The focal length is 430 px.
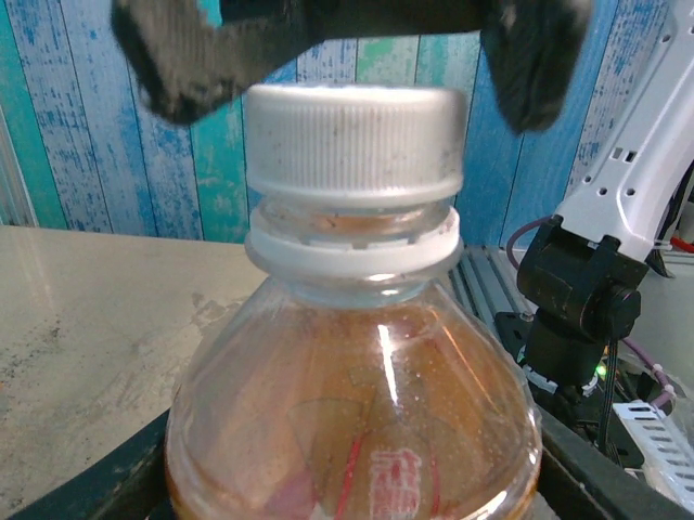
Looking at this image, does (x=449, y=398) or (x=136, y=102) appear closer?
(x=449, y=398)

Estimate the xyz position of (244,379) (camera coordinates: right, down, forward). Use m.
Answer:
(-0.017, 0.019, 0.067)

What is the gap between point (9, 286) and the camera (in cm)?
50.1

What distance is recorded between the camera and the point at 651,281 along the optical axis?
604 mm

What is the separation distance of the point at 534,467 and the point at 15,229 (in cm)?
79.8

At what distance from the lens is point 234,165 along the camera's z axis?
649 millimetres

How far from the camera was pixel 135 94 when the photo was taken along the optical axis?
2.019 feet

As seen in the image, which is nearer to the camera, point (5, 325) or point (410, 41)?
point (5, 325)

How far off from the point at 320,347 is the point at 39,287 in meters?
0.574

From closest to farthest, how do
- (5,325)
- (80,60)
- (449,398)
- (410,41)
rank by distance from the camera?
1. (449,398)
2. (5,325)
3. (410,41)
4. (80,60)

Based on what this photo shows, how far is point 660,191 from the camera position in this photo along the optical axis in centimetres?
29.7

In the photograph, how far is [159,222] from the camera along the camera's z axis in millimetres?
703

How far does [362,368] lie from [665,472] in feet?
1.257

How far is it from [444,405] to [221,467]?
0.032 m

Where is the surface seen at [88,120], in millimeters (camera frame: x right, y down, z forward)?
(-397, -213, 639)

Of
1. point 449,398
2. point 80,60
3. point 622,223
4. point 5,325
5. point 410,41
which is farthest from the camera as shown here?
point 80,60

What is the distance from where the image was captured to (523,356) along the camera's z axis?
41.0 cm

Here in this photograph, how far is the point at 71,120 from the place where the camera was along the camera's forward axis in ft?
2.104

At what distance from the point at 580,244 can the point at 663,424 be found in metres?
0.184

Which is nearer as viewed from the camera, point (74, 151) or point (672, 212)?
point (672, 212)

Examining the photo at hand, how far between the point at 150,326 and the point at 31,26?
0.483 meters

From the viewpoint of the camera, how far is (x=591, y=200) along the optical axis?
12.73 inches

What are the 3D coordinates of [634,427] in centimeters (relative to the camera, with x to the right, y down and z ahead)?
(24.5, 14.3, 35.9)
